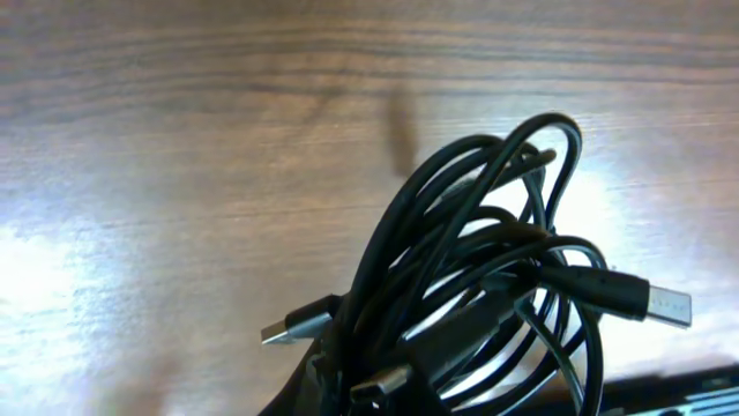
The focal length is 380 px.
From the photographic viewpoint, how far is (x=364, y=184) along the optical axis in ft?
0.756

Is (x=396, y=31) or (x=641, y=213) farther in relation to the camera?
(x=641, y=213)

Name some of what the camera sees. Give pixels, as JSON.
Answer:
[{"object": "cables", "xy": [485, 277]}, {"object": "silver plug", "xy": [669, 306]}]

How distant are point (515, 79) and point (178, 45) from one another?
0.179m

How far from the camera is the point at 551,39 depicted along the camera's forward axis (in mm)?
208

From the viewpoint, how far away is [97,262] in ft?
0.736

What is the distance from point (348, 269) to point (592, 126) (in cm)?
18.5

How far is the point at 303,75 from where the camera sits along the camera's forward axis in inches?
7.66

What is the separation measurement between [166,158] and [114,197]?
3.9 cm

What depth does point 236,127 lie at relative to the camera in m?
0.201

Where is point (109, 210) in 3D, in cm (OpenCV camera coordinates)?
(-14.8, 0.1, 21.1)

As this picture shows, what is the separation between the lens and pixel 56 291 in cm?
22.9

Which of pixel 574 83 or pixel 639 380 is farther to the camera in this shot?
pixel 639 380

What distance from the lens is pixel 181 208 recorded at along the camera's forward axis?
0.714ft

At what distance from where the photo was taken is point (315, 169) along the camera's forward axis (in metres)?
0.220

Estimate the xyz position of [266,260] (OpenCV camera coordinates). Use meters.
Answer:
(-0.068, 0.034, 0.244)

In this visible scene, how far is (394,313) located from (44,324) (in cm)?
26.5
